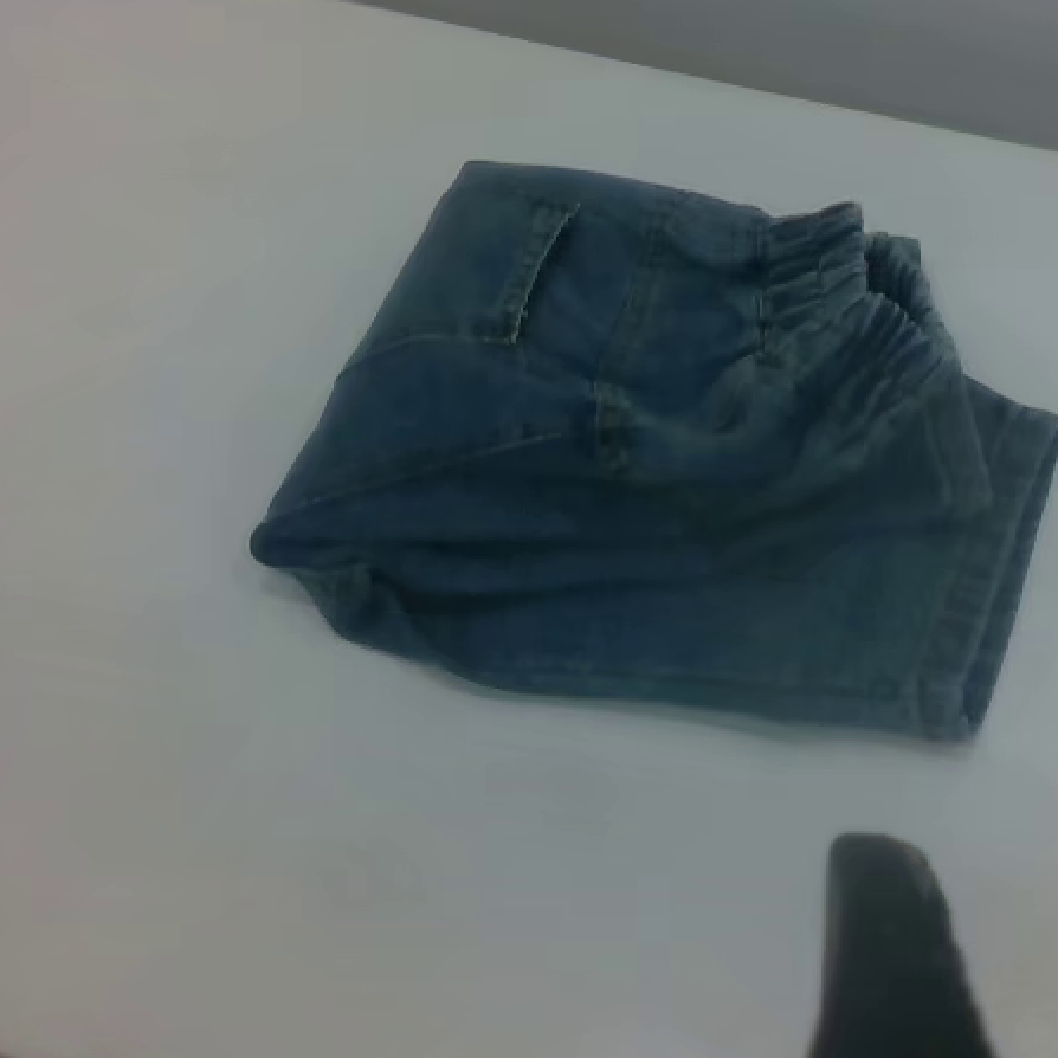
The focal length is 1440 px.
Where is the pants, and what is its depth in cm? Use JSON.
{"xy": [661, 512], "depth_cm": 53.0}
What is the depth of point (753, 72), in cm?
82.9
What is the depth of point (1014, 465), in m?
0.585
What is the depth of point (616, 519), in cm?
53.3
